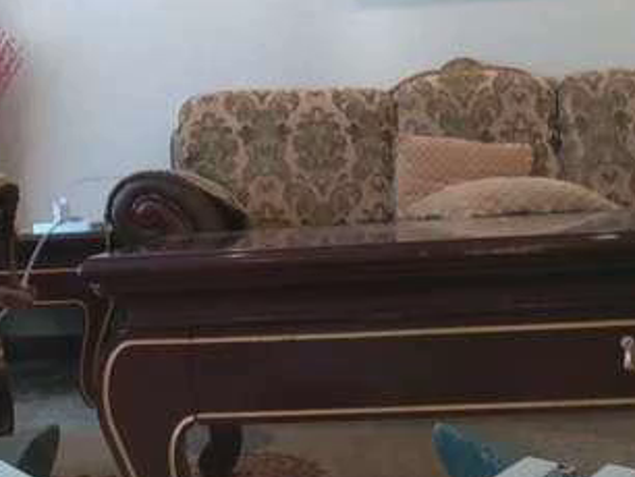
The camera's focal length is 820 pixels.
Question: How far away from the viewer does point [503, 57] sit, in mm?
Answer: The depth is 3122 mm.

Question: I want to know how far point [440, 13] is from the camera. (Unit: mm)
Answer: Approximately 3109 mm.

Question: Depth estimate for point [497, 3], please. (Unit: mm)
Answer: It's 3116 mm away.

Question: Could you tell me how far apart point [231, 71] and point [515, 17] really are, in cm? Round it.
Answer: My estimate is 105 cm.

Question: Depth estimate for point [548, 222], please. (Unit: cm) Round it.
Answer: 127 cm from the camera.

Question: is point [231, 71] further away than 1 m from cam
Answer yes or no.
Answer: Yes.

